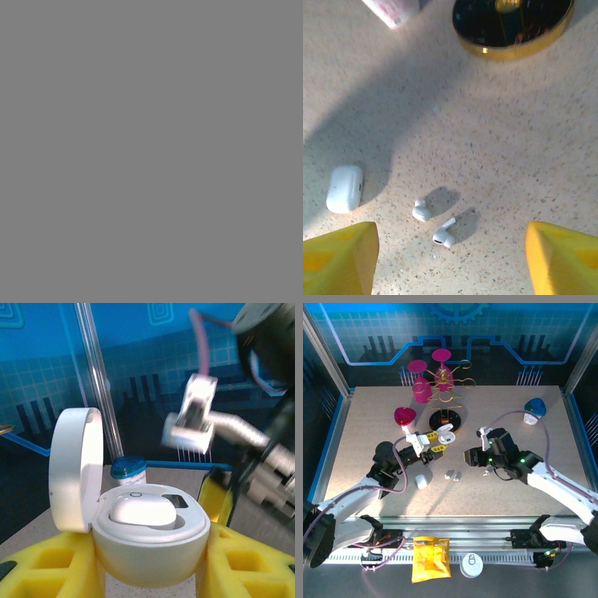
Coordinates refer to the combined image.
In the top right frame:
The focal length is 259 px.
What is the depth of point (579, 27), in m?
0.30
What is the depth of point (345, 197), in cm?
31.0
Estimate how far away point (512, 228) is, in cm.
25.4
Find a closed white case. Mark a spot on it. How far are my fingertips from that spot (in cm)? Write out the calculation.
Where the fingertips would meet: pixel (451, 235), depth ≈ 9.3 cm
Closed white case: pixel (344, 188), depth ≈ 31.3 cm
Forward = object depth − fingertip depth = 31.3 − 9.3 = 22.0 cm
Right of the fingertips ≈ -12.7 cm
Down from the fingertips ≈ 2.5 cm
Total distance = √(forward² + right² + down²) = √(22.0² + (-12.7)² + 2.5²) = 25.5 cm
